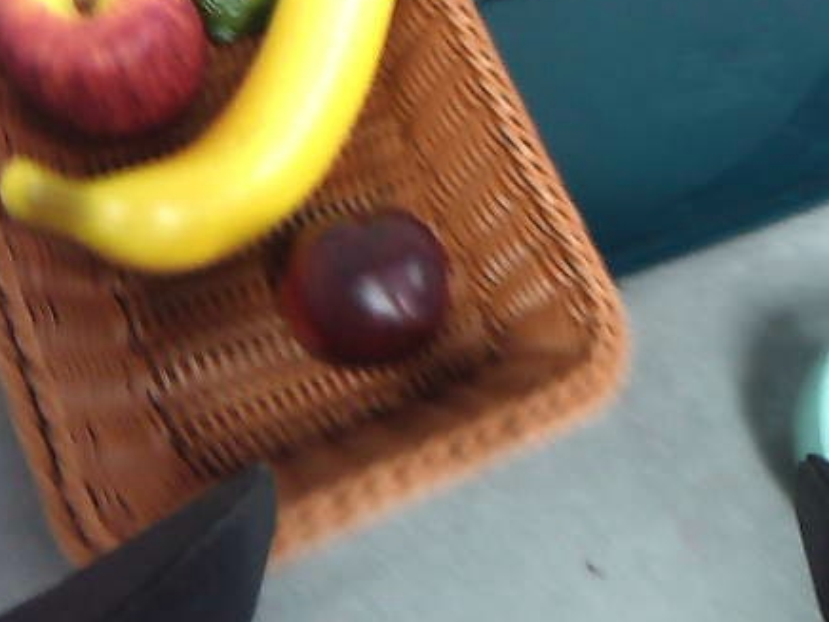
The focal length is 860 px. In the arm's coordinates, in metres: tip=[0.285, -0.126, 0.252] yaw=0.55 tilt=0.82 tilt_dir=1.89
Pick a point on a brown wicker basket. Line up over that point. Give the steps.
Brown wicker basket: at (489, 162)
Where the gripper would land: (400, 605)
Gap right in the picture: about 0.021 m
Gap up in the picture: about 0.162 m
Picture right, in the arm's axes = (cos(yaw), sin(yaw)) = (cos(0.55), sin(0.55)) = (0.853, 0.523)
Picture up, in the arm's axes = (-sin(yaw), cos(yaw)) = (-0.523, 0.853)
Move = gap right * picture right + gap up * picture up = 0.021 * (0.853, 0.523) + 0.162 * (-0.523, 0.853) = (-0.067, 0.149) m
New position = tip + move = (0.285, -0.126) + (-0.067, 0.149) = (0.218, 0.023) m
Length of the move = sqrt((-0.067)^2 + 0.149^2) = 0.163 m
Lined up to begin with (within 0.02 m)? 0.163 >= 0.02, so no
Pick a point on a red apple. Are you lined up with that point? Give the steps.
Red apple: at (94, 21)
Where the gripper would land: (400, 605)
Gap right in the picture: about -0.120 m
Gap up in the picture: about 0.175 m
Picture right, in the arm's axes = (cos(yaw), sin(yaw)) = (cos(0.55), sin(0.55)) = (0.853, 0.523)
Picture up, in the arm's axes = (-sin(yaw), cos(yaw)) = (-0.523, 0.853)
Move = gap right * picture right + gap up * picture up = -0.120 * (0.853, 0.523) + 0.175 * (-0.523, 0.853) = (-0.194, 0.087) m
New position = tip + move = (0.285, -0.126) + (-0.194, 0.087) = (0.091, -0.039) m
Length of the move = sqrt((-0.194)^2 + 0.087^2) = 0.213 m
Lined up (within 0.02 m)? 0.213 >= 0.02, so no
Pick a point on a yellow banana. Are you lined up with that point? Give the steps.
Yellow banana: at (261, 126)
Where the gripper would land: (400, 605)
Gap right in the picture: about -0.067 m
Gap up in the picture: about 0.159 m
Picture right, in the arm's axes = (cos(yaw), sin(yaw)) = (cos(0.55), sin(0.55)) = (0.853, 0.523)
Picture up, in the arm's axes = (-sin(yaw), cos(yaw)) = (-0.523, 0.853)
Move = gap right * picture right + gap up * picture up = -0.067 * (0.853, 0.523) + 0.159 * (-0.523, 0.853) = (-0.140, 0.101) m
New position = tip + move = (0.285, -0.126) + (-0.140, 0.101) = (0.145, -0.025) m
Length of the move = sqrt((-0.140)^2 + 0.101^2) = 0.173 m
Lined up (within 0.02 m)? 0.173 >= 0.02, so no
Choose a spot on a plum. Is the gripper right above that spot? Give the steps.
Plum: at (367, 286)
Where the gripper would land: (400, 605)
Gap right in the picture: about -0.024 m
Gap up in the picture: about 0.092 m
Picture right, in the arm's axes = (cos(yaw), sin(yaw)) = (cos(0.55), sin(0.55)) = (0.853, 0.523)
Picture up, in the arm's axes = (-sin(yaw), cos(yaw)) = (-0.523, 0.853)
Move = gap right * picture right + gap up * picture up = -0.024 * (0.853, 0.523) + 0.092 * (-0.523, 0.853) = (-0.069, 0.066) m
New position = tip + move = (0.285, -0.126) + (-0.069, 0.066) = (0.216, -0.060) m
Length of the move = sqrt((-0.069)^2 + 0.066^2) = 0.095 m
Lined up (within 0.02 m)? 0.095 >= 0.02, so no
